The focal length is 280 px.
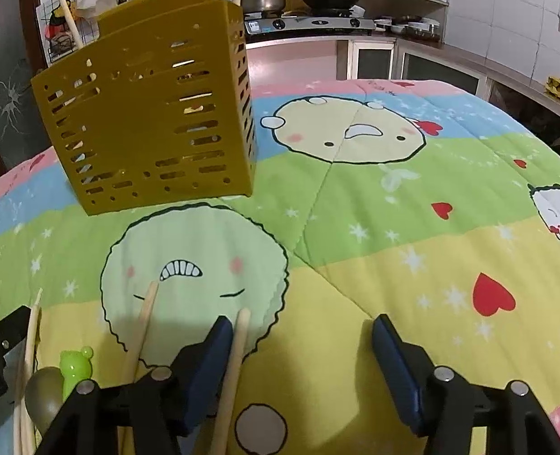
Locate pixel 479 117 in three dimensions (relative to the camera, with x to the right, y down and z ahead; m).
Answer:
(0.234, -0.139, 0.252)

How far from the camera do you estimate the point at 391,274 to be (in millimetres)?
129

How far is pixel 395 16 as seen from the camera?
1.45 metres

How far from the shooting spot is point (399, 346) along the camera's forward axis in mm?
83

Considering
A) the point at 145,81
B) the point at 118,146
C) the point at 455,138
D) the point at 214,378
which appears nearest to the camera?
the point at 214,378

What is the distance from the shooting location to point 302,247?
0.15 m

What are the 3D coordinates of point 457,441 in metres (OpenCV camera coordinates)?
(0.039, 0.047, 0.038)

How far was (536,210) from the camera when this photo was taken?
0.467 feet

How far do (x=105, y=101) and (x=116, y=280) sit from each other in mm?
113

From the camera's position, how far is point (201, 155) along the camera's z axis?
17.3 cm

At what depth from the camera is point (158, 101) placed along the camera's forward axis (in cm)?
14.6

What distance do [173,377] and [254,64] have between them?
117.4 cm

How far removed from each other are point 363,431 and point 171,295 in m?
0.11

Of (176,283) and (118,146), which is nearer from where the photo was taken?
(176,283)

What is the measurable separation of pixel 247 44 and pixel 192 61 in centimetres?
97.3

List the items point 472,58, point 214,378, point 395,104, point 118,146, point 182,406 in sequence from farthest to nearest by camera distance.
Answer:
point 472,58, point 395,104, point 118,146, point 214,378, point 182,406

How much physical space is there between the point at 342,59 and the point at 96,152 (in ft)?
4.30

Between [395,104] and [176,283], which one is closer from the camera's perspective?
[176,283]

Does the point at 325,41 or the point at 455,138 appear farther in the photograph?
the point at 325,41

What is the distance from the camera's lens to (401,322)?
0.364ft

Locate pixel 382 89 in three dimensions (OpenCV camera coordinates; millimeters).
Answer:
(132, -186, 319)

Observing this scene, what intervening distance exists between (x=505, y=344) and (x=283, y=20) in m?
1.28

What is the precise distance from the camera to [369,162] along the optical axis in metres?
0.20
